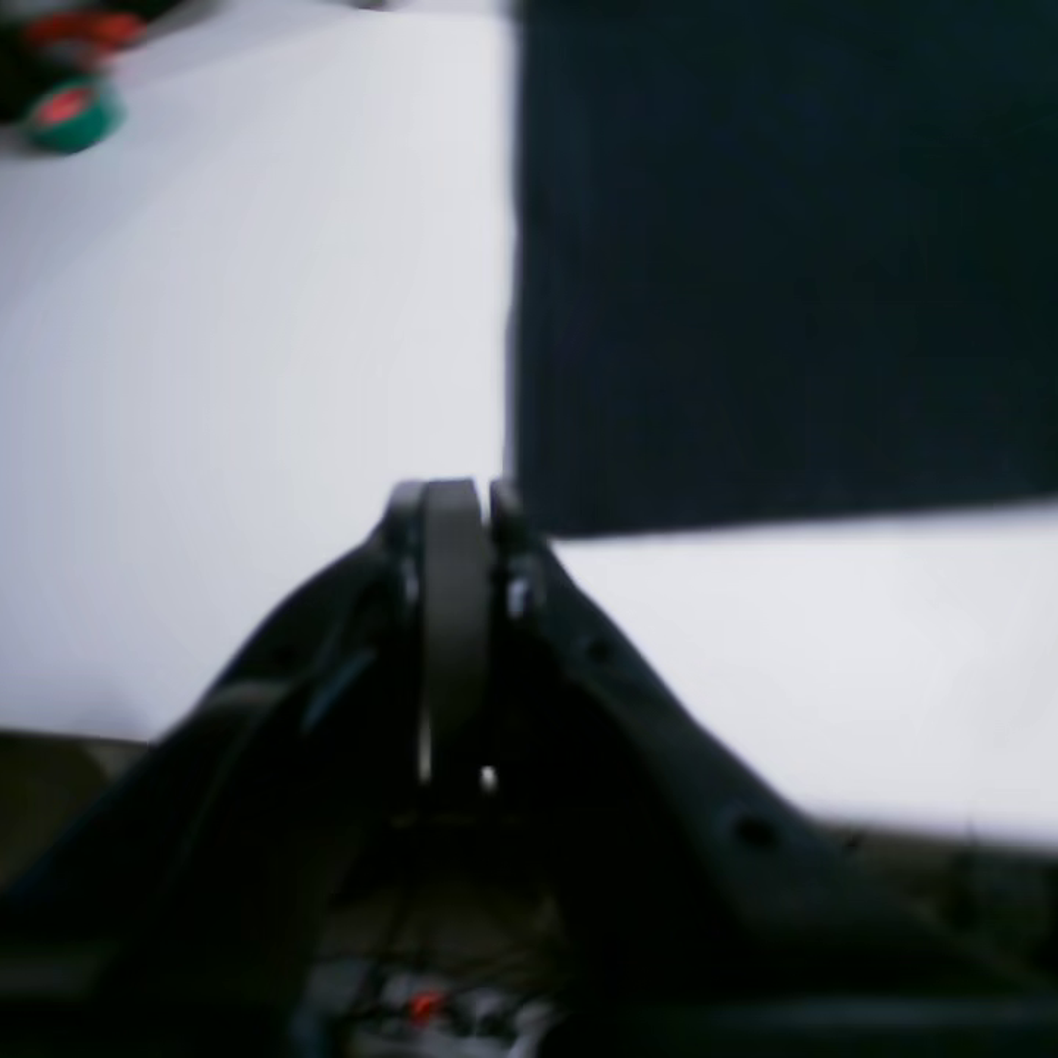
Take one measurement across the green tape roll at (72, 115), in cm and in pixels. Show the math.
True span ≈ 5.6 cm
Edges: (31, 140), (112, 95)
Apparent span = √((112 − 31)² + (140 − 95)²) = 93 px
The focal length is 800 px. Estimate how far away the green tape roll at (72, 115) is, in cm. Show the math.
Distance from the camera = focal length × true span / apparent span = 800 × 5.6 / 93 = 48.2 cm
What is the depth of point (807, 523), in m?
0.26
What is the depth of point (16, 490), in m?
0.33
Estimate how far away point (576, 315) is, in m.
0.32
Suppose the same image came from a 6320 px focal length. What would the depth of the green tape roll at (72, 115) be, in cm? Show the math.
Distance from the camera = focal length × true span / apparent span = 6320 × 5.6 / 93 = 380.6 cm
